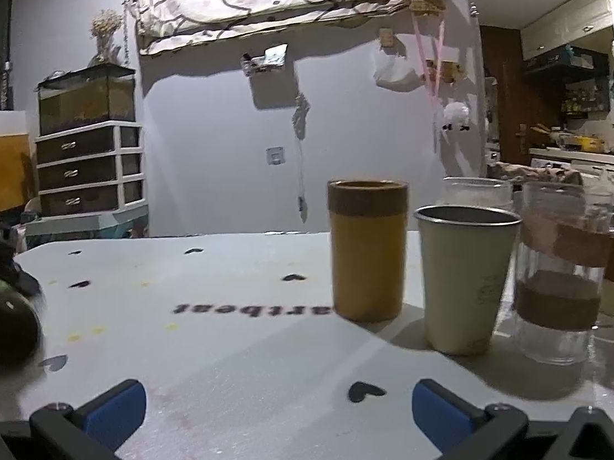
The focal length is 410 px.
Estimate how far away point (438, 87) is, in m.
1.073
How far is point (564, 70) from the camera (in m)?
2.138
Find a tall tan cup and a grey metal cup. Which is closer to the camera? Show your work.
Tall tan cup: at (367, 212), depth: about 32.4 cm
Grey metal cup: at (466, 242), depth: about 24.9 cm
Comparison: 24.9 < 32.4
Closer: grey metal cup
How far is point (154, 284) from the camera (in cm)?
49.0
